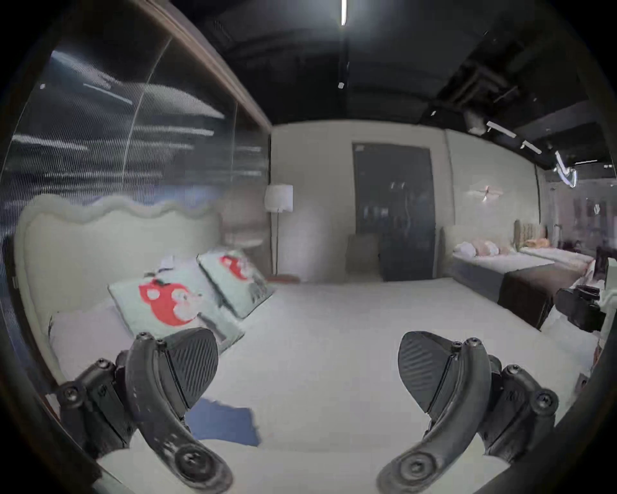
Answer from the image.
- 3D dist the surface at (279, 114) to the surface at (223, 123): 1.76 metres
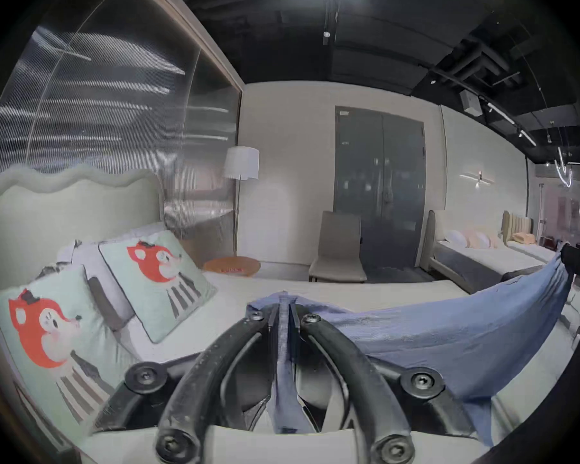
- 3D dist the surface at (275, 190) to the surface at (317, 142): 0.87 metres
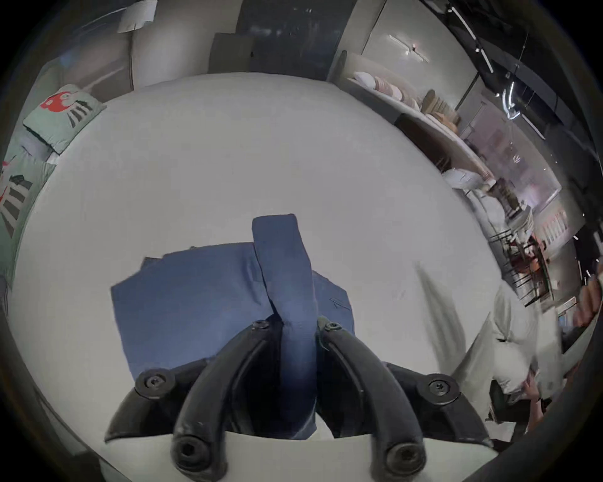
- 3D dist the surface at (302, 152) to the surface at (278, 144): 0.05 metres
